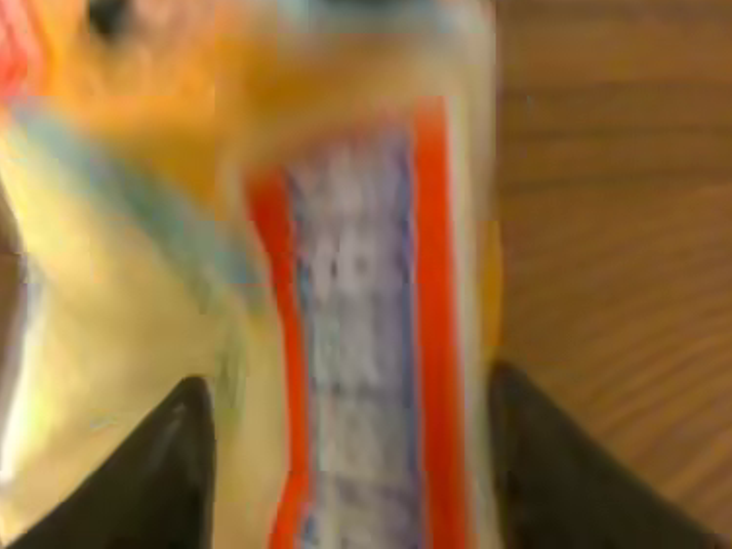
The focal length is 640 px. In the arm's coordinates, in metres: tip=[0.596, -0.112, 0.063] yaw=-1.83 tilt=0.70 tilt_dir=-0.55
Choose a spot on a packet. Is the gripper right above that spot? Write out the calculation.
Packet: at (229, 71)
Spot straight below the gripper: (278, 400)
Error right in the picture ≈ -0.014 m
Error up in the picture ≈ 0.077 m
Picture right, in the arm's axes = (cos(yaw), sin(yaw)) = (cos(-1.83), sin(-1.83)) = (-0.256, -0.967)
Picture up, in the arm's axes = (-sin(yaw), cos(yaw)) = (0.967, -0.256)
Move = error right × picture right + error up × picture up = -0.014 × (-0.256, -0.967) + 0.077 × (0.967, -0.256) = (0.078, -0.006) m
Goal = tip + move = (0.596, -0.112) + (0.078, -0.006) = (0.674, -0.118) m
Distance to move = √(0.078² + (-0.006)²) = 0.078 m
Lined up (within 0.02 m)? 0.078 ≥ 0.02, so no
